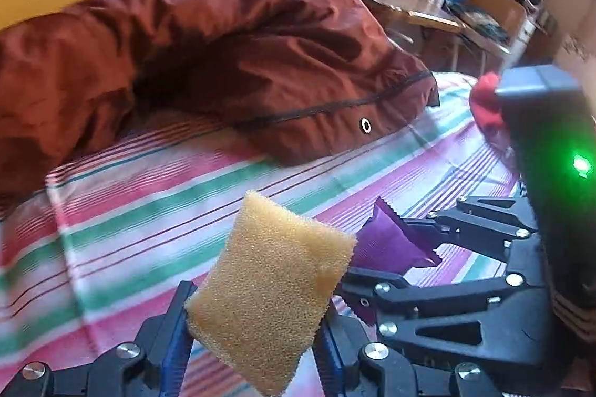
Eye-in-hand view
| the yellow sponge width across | 1.5 inches |
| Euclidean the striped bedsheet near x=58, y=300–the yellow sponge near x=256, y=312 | 5.2 inches |
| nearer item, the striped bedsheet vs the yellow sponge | the yellow sponge |
